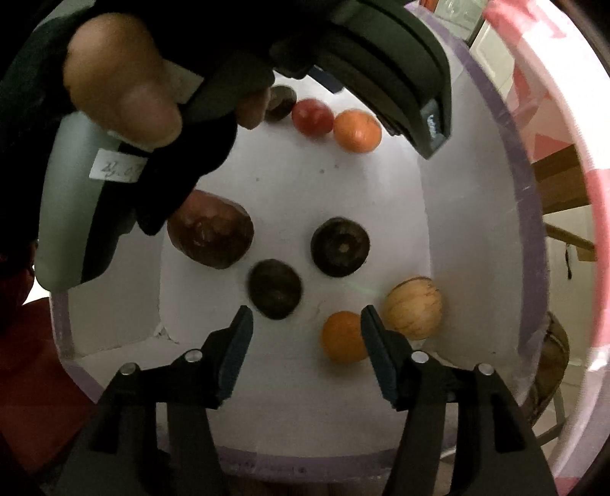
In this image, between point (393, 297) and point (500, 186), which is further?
point (393, 297)

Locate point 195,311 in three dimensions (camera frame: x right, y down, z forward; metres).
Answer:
(-0.099, 0.051, 0.187)

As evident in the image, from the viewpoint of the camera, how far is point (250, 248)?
0.19 m

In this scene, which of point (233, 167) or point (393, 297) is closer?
point (393, 297)

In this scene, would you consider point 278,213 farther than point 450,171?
Yes

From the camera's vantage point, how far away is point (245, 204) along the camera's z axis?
0.652ft

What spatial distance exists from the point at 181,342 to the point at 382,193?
0.745 ft

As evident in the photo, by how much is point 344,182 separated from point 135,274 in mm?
198

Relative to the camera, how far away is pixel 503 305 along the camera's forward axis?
0.10 meters

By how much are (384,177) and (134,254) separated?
22.8 centimetres

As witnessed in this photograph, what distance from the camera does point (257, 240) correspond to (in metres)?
0.19

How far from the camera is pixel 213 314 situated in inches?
7.33

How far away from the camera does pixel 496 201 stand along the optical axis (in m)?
0.11

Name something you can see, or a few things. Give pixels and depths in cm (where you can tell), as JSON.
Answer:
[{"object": "large brown-red fruit", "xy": [211, 239], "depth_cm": 15.0}, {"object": "pale striped fruit", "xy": [414, 306], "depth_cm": 15.3}, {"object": "small orange", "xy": [342, 337]}]

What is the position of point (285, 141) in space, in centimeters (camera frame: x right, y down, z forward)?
(-2.0, -10.8, 20.6)

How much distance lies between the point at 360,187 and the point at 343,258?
0.239ft

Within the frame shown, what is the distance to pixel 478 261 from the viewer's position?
4.99 inches

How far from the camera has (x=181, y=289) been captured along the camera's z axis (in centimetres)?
19.0
